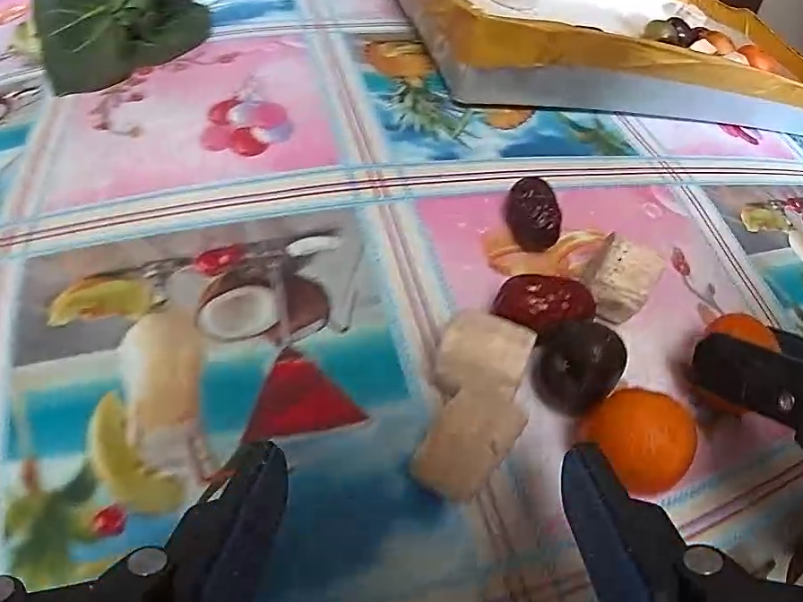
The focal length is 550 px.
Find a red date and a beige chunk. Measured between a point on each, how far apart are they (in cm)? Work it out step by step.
Red date: pixel (539, 303), depth ≈ 15.9 cm
Beige chunk: pixel (479, 424), depth ≈ 12.6 cm
Difference across the image ≈ 3.5 cm
Depth difference = 15.9 − 12.6 = 3.3 cm
Distance = √(difference across the image² + depth difference²) = √(3.5² + 3.3²) = 4.8 cm
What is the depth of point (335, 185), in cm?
20.1
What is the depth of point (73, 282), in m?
0.158
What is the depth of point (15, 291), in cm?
15.1
